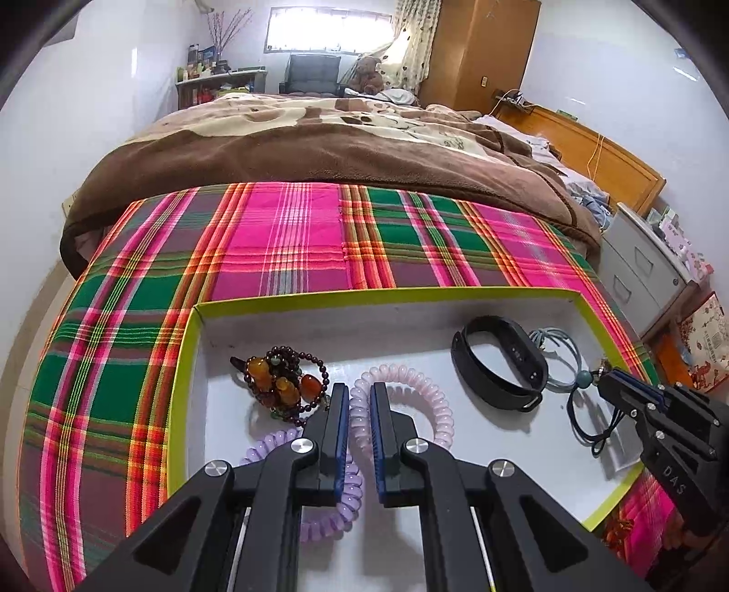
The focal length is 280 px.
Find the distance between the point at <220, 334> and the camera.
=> I'd estimate 13.2cm.
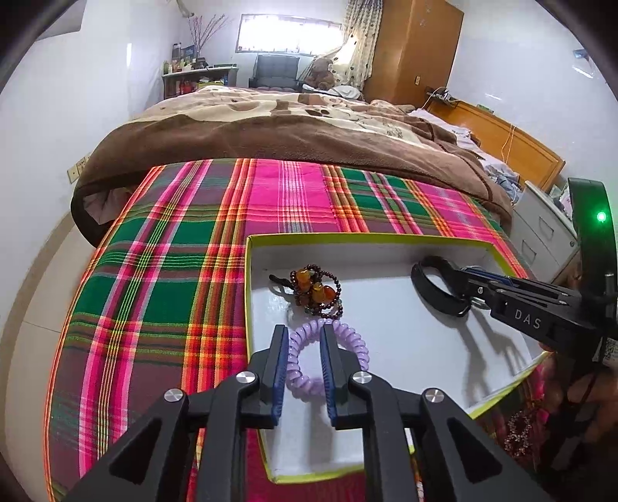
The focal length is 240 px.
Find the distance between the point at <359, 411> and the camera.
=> I'd estimate 6.5cm.
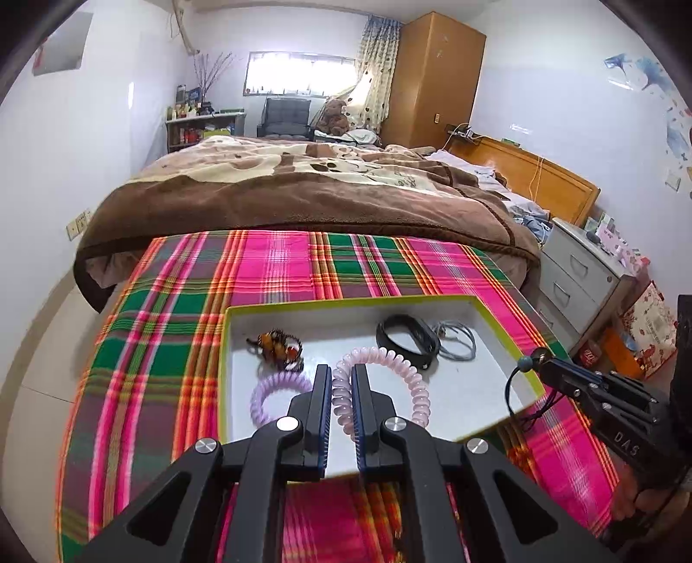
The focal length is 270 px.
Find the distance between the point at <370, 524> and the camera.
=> I'd estimate 13.3cm.
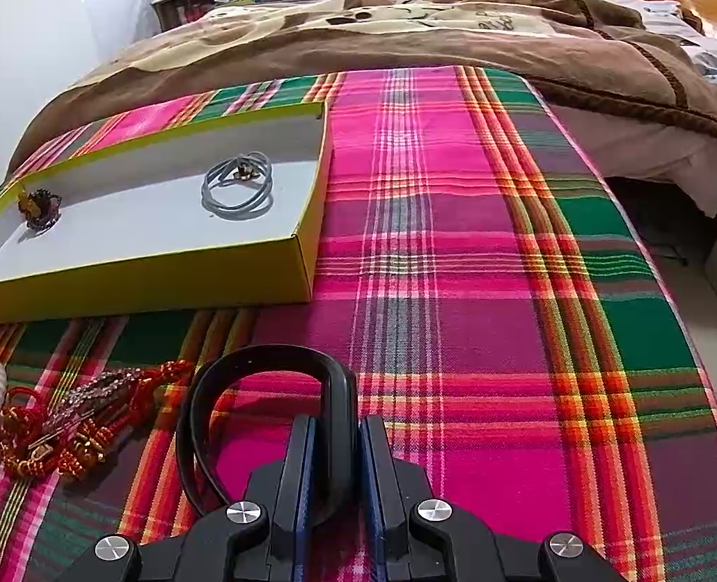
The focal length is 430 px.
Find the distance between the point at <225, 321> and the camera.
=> I'd estimate 17.2cm.
